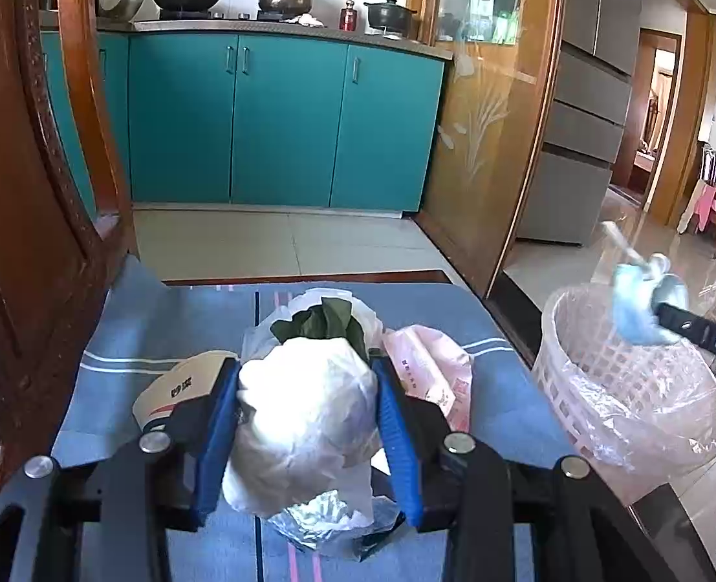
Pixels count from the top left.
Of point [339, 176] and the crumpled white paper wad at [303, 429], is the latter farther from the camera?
no
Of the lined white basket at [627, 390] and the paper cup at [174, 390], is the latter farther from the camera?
no
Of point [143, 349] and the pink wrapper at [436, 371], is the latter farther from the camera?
no
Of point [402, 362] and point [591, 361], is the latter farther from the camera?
yes
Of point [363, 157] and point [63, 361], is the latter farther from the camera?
no
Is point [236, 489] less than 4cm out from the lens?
no
